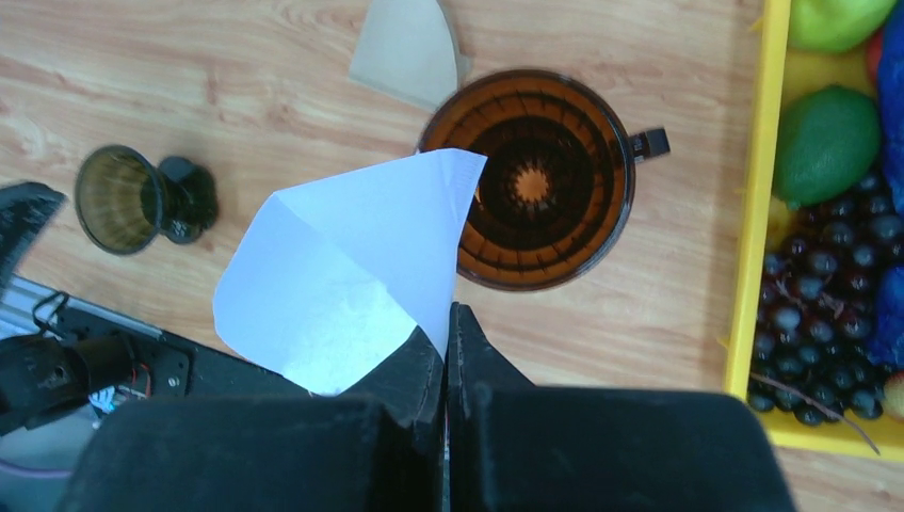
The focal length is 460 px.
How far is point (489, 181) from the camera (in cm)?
27.6
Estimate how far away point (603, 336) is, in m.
0.417
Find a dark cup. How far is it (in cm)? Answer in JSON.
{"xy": [529, 117], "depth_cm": 24.0}
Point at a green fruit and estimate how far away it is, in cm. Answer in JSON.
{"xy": [829, 130], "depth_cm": 30.3}
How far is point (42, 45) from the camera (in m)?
0.536
